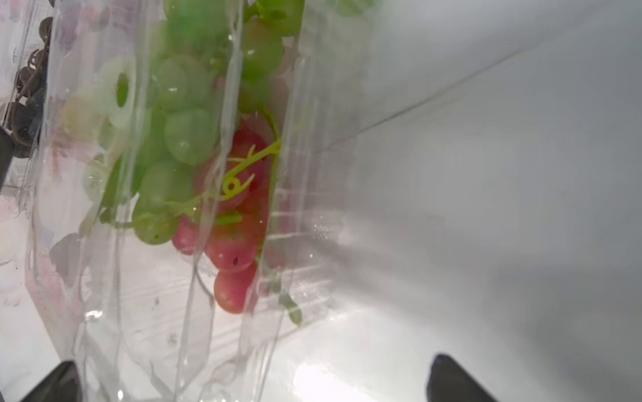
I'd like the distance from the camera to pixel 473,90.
roughly 12.8 cm
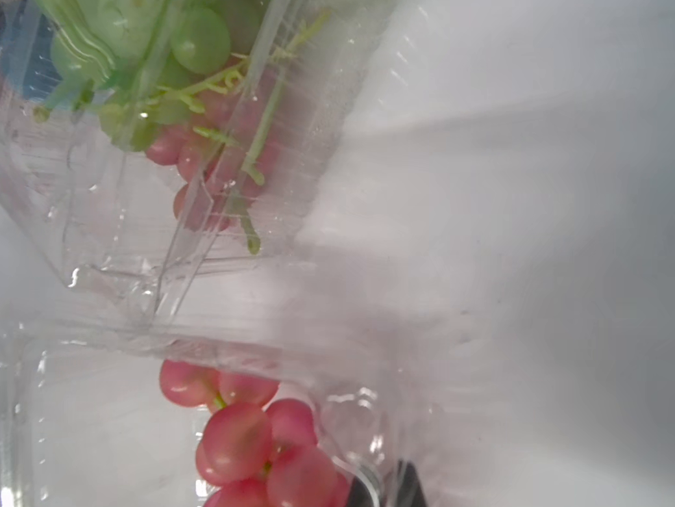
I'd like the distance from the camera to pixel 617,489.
roughly 10.9 cm
